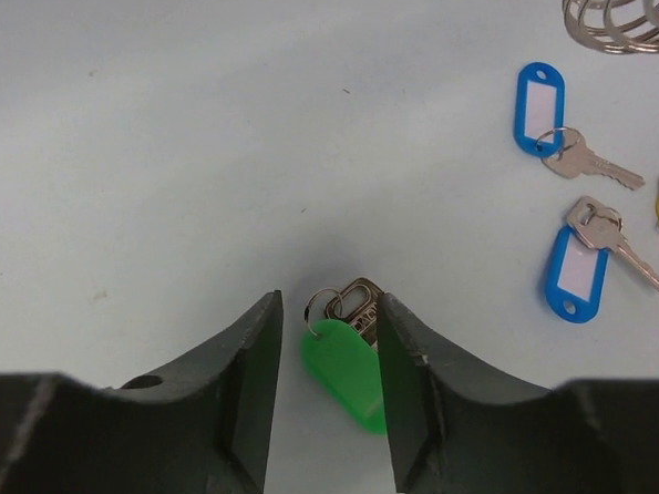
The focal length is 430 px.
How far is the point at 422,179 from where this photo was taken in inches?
7.07

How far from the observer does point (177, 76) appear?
6.68 inches

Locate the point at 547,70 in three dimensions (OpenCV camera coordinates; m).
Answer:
(0.102, -0.082, 0.201)

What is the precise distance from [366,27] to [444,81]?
4.2 cm

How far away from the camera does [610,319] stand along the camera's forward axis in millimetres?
182

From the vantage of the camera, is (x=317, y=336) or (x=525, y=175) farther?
(x=525, y=175)

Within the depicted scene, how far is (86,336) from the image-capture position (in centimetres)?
14.4

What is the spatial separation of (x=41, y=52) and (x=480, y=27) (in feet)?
0.608

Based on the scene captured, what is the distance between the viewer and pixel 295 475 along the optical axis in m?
0.146

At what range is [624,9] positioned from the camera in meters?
0.223

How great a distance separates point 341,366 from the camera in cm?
15.2

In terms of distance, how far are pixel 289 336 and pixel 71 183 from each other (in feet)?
0.312

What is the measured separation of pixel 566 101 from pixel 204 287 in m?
0.183

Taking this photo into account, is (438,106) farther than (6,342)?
Yes

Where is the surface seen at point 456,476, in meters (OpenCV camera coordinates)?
(0.018, 0.032, 0.059)

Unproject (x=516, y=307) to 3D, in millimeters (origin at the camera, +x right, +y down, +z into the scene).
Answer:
(76, 25, 175)

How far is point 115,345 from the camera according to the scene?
5.70 inches

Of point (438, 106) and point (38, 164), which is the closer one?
point (38, 164)

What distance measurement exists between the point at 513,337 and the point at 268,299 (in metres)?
0.101

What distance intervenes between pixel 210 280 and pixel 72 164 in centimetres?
6.5

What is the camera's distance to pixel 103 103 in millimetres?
162
